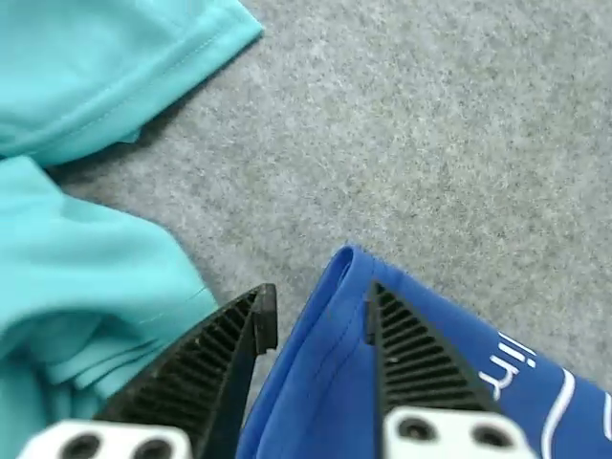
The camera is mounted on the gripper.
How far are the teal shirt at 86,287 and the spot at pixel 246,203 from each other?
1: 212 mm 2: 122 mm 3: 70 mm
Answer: 3
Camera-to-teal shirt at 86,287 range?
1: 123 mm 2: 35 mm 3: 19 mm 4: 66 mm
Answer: 1
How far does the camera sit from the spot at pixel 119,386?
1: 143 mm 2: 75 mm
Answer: 1
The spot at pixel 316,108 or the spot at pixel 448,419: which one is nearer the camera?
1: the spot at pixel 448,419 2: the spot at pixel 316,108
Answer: 1
